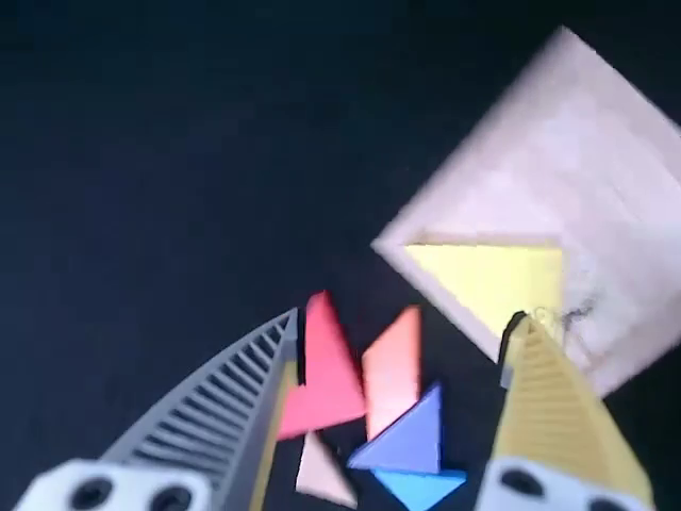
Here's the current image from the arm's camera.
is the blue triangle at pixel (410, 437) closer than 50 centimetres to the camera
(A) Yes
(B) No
(A) Yes
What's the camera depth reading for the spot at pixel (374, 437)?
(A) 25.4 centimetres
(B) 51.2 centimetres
(A) 25.4 centimetres
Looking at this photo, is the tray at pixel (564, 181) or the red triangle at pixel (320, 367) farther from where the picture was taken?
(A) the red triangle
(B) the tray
(A) the red triangle
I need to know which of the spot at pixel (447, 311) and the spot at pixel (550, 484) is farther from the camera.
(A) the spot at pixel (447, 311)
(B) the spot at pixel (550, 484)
(A) the spot at pixel (447, 311)
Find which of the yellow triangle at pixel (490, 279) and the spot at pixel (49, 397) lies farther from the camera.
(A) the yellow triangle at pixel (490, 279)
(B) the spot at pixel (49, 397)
(B) the spot at pixel (49, 397)
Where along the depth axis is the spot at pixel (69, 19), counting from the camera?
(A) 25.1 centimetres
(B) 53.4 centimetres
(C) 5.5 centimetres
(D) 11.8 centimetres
(A) 25.1 centimetres
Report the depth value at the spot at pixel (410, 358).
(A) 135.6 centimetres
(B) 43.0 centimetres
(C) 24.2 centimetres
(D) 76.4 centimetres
(C) 24.2 centimetres
